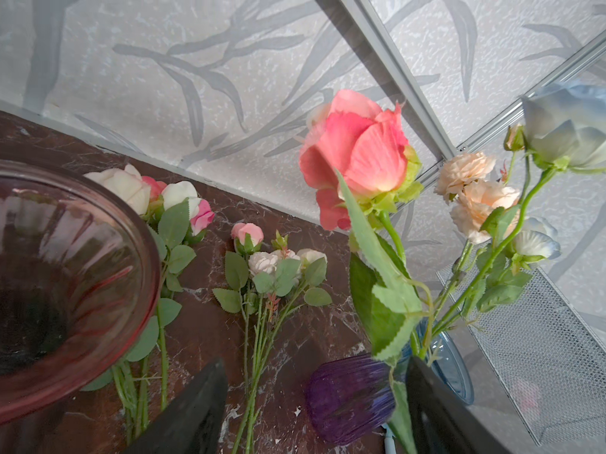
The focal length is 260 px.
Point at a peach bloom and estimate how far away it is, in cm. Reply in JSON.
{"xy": [355, 142], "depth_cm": 13.4}
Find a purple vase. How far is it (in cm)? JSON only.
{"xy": [350, 401], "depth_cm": 35.9}
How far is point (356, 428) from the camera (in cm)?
35.6
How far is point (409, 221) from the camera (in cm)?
83.4
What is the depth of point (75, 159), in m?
0.35
